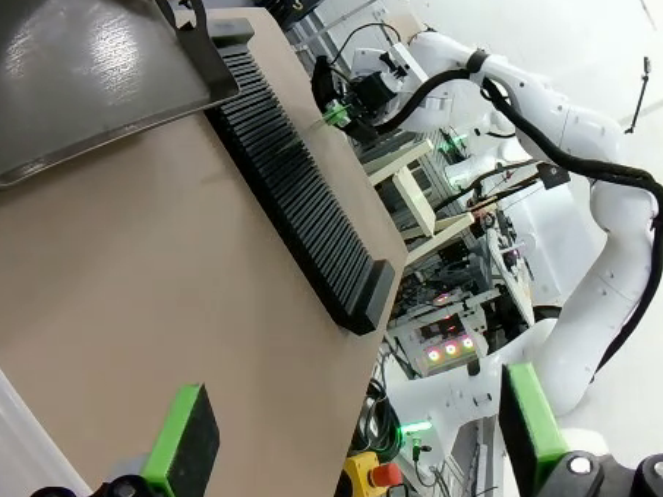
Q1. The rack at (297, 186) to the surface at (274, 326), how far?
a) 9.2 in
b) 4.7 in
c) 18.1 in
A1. a

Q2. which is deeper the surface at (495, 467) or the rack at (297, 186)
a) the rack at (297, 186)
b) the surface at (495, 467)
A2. b

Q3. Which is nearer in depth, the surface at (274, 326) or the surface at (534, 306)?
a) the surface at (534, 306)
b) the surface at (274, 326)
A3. b

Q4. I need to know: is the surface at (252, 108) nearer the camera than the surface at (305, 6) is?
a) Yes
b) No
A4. a

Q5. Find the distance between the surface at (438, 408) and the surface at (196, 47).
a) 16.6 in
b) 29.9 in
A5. b

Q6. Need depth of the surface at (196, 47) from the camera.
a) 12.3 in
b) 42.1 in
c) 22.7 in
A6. c

